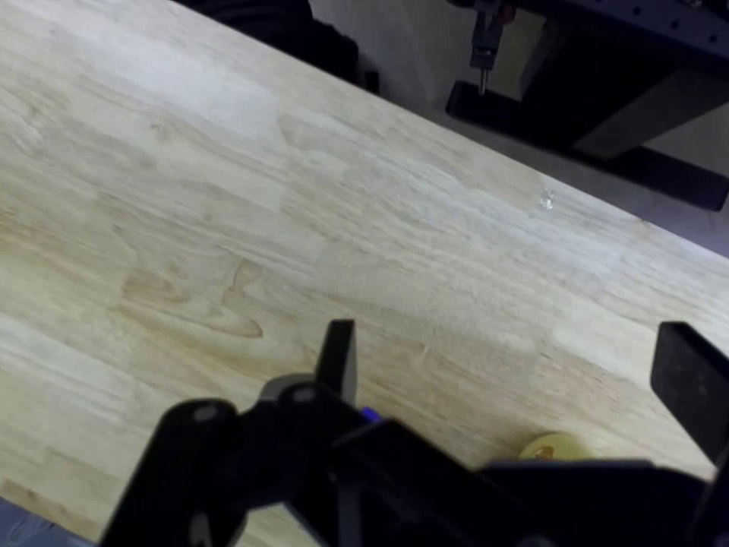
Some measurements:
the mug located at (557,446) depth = 48.4 cm
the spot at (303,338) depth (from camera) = 54.0 cm
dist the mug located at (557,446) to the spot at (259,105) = 41.7 cm
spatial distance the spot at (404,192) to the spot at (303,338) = 16.9 cm
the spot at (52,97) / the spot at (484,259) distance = 44.4 cm
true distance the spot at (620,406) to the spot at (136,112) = 53.7 cm
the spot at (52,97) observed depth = 56.4 cm
